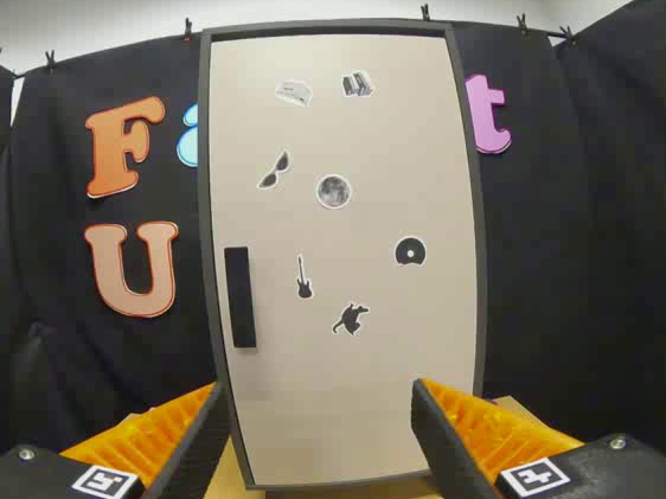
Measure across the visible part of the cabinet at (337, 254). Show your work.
Actual size ≈ 34.4 cm
Edge pixels: (213, 262), (478, 247)
Apparent size = √((478 - 213)² + (262 - 247)²) = 265 px
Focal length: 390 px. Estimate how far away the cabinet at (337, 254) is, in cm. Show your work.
Distance = focal length × actual size / apparent size = 390 × 34.4 / 265 = 50.6 cm
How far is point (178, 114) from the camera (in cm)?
104.2
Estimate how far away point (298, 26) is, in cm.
48.4
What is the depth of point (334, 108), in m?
0.482
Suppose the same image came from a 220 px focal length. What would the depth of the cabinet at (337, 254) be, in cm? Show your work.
Distance = focal length × actual size / apparent size = 220 × 34.4 / 265 = 28.6 cm
